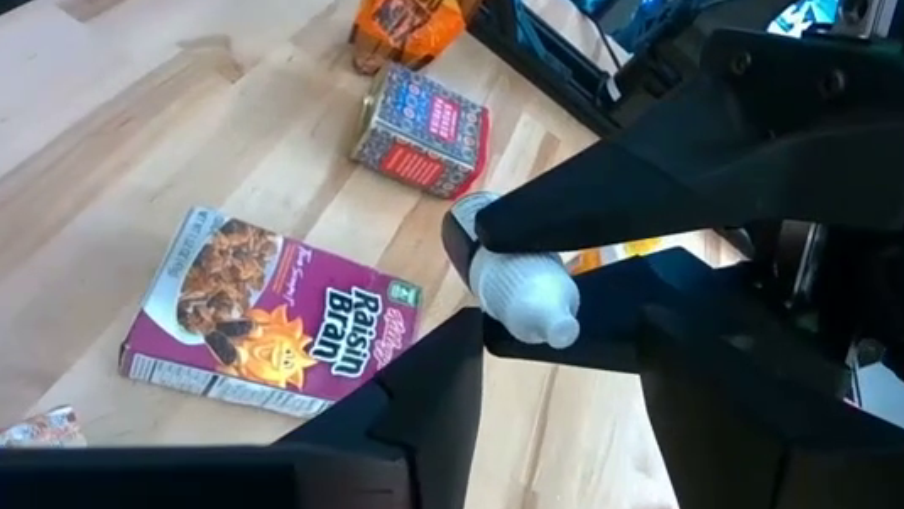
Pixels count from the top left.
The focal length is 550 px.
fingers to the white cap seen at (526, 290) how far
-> 0.019 m.
